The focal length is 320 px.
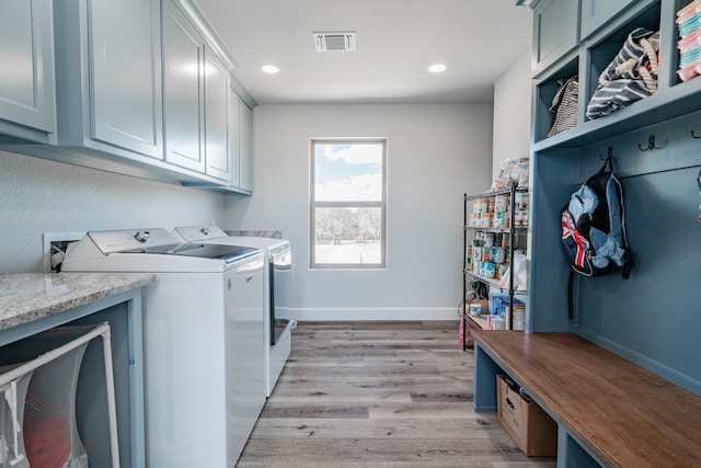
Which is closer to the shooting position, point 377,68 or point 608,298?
point 608,298

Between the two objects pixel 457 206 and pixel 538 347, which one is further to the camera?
pixel 457 206

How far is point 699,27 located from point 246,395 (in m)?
2.26

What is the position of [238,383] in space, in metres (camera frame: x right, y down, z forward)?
(-0.55, 0.73, 1.55)

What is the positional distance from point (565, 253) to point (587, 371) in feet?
2.17

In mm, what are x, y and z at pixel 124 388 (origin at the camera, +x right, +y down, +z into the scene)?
(-893, 610, 1254)

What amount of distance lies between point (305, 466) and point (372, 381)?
0.86 m

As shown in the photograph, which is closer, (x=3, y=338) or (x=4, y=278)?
(x=3, y=338)

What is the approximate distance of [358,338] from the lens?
3137mm

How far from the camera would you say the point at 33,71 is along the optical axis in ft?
3.35

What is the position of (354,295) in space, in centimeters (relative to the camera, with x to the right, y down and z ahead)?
(4, 70, 362)

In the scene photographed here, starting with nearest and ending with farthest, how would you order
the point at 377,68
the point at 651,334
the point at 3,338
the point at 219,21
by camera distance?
1. the point at 3,338
2. the point at 651,334
3. the point at 219,21
4. the point at 377,68

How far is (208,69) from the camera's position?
6.91 ft

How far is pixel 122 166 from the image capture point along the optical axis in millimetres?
1682

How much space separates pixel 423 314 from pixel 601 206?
2.37m

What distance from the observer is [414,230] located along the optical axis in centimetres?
357

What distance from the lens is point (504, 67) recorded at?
267cm

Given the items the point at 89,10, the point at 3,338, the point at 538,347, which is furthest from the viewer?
the point at 538,347

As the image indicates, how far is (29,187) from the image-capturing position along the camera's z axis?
1.33 metres

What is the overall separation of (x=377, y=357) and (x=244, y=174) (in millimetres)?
2147

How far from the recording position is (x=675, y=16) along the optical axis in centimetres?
101

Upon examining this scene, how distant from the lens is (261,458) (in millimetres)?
1591

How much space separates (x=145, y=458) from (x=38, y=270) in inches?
36.9
